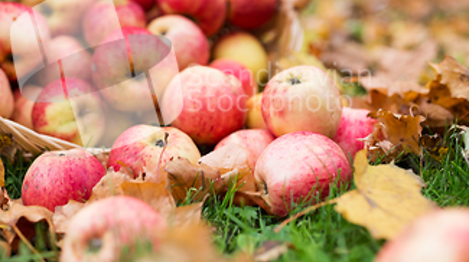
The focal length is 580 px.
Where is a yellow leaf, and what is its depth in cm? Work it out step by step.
Pixel: (383, 197)
Edge pixels: (339, 196), (436, 208)
Span in pixels = √((436 − 339)² + (208 − 196)²) = 98 px
Physical span ≈ 6.6 cm
Depth = focal length × physical span ÷ span in pixels = 580 × 6.6 ÷ 98 = 39.1 cm
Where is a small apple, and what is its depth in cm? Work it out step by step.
Pixel: (108, 235)
Edge pixels: (59, 261), (155, 210)
Span in pixels = √((155 − 59)² + (261 − 210)²) = 109 px
Physical span ≈ 6.9 cm
Depth = focal length × physical span ÷ span in pixels = 580 × 6.9 ÷ 109 = 36.7 cm
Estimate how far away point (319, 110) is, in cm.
52.3
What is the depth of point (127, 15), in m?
0.716
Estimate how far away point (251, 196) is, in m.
0.473
